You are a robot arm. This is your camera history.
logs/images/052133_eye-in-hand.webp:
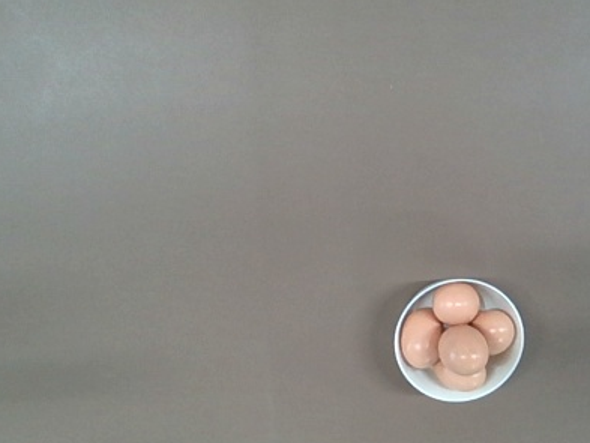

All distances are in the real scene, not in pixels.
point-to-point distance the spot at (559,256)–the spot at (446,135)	15.9 centimeters.
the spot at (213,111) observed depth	54.6 centimeters.
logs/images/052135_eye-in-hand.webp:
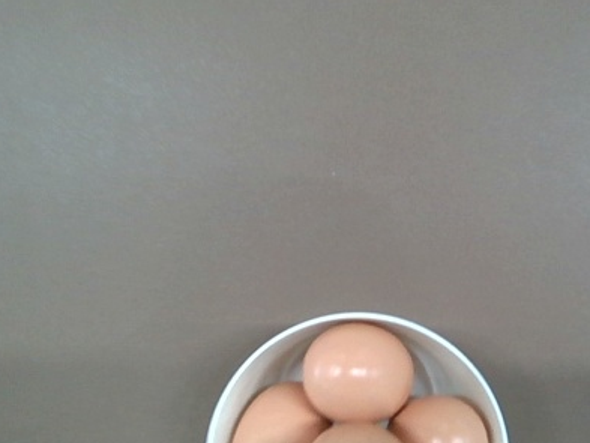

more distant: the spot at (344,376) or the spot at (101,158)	The spot at (101,158).
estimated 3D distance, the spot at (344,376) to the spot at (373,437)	2.5 centimeters.
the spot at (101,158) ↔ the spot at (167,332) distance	8.6 centimeters.
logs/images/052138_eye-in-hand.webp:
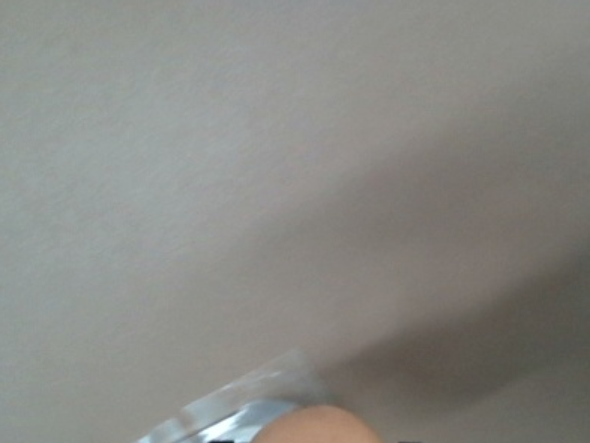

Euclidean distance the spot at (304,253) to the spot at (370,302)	3.5 centimeters.
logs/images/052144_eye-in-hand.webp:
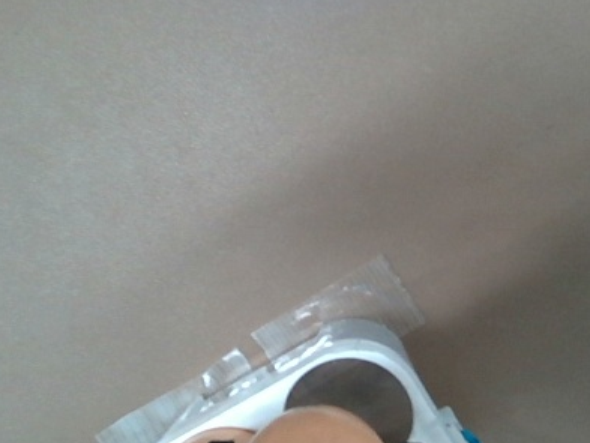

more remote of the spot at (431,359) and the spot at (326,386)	The spot at (431,359).
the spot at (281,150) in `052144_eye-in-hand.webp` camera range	21.0 centimeters.
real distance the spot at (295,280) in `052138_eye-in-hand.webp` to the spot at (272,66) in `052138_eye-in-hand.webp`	8.6 centimeters.
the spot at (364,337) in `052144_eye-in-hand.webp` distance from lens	18.6 centimeters.
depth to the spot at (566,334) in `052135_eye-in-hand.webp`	25.3 centimeters.
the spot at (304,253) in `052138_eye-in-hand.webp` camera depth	24.2 centimeters.
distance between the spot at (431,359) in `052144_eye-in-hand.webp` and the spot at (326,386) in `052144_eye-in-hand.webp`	5.1 centimeters.
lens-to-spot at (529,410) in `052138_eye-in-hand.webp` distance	23.7 centimeters.
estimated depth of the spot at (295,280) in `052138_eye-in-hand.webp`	24.4 centimeters.
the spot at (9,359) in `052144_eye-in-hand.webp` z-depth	22.9 centimeters.
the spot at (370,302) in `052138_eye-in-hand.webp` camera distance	24.1 centimeters.
